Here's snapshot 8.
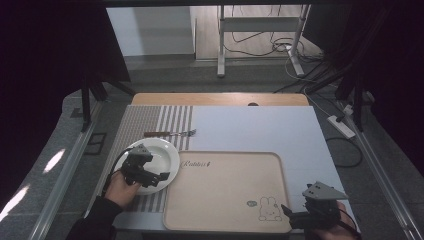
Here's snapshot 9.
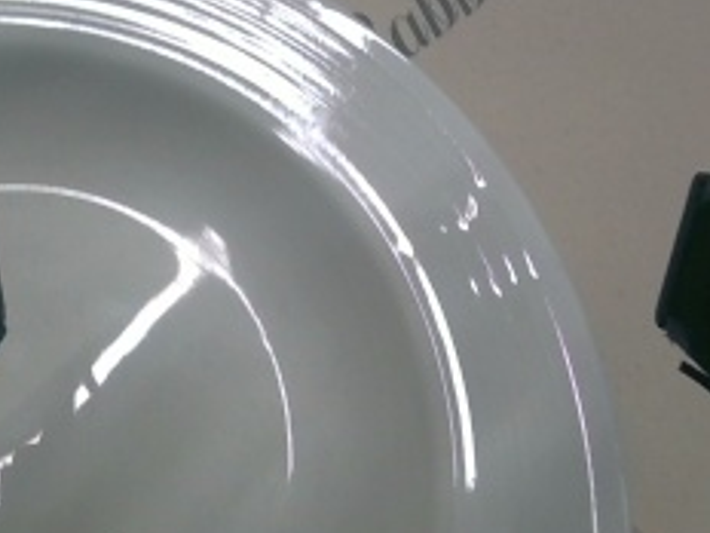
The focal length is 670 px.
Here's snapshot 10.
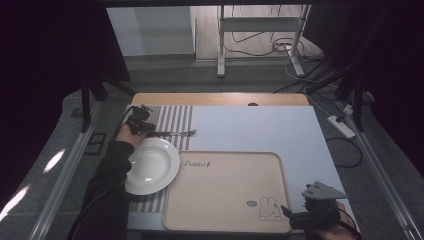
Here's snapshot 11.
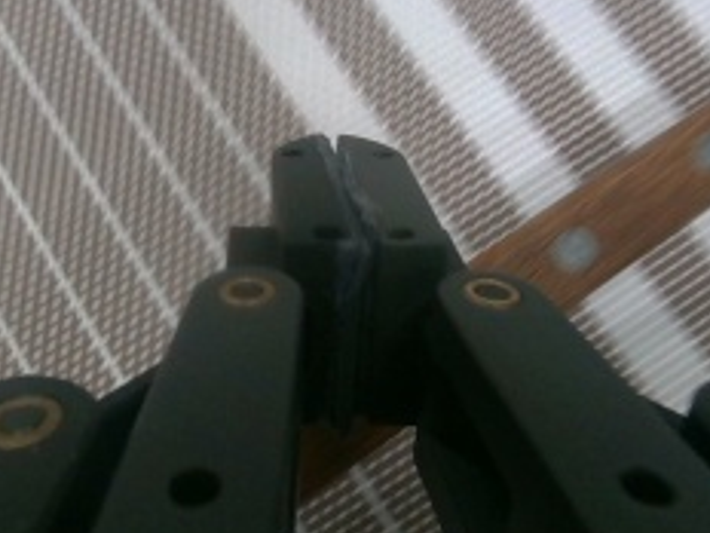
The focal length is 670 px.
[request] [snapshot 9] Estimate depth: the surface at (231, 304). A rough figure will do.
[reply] 14 cm
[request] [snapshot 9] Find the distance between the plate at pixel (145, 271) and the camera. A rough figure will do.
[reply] 14 cm
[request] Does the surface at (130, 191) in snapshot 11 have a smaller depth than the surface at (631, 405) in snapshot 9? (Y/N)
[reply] Y
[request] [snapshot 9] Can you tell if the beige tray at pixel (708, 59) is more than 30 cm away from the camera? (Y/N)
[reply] N
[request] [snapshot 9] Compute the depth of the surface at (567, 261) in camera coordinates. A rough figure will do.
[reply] 17 cm
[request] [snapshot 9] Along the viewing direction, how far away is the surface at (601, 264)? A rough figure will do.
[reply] 17 cm
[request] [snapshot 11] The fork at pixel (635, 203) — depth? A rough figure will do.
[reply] 10 cm
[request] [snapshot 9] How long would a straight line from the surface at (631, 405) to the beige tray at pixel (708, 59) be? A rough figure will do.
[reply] 11 cm
